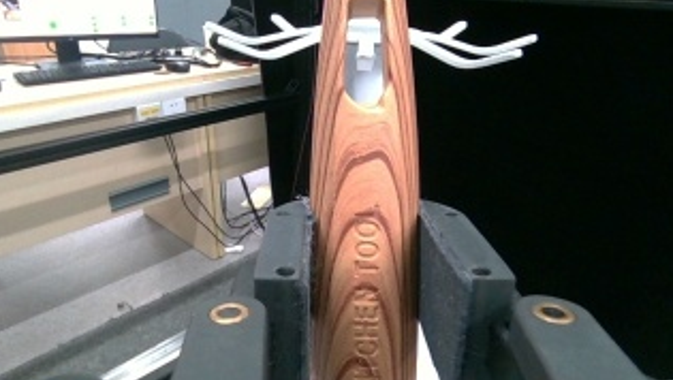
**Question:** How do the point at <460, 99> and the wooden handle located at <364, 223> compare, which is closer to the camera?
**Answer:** The wooden handle located at <364, 223>.

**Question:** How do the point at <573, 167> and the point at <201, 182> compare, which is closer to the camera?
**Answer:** The point at <573, 167>.

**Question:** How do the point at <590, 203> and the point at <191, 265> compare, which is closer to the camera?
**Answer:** The point at <590, 203>.

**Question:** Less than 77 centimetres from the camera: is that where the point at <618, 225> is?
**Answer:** No.

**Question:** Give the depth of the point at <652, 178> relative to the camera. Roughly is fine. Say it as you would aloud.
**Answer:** Ninety-nine centimetres.

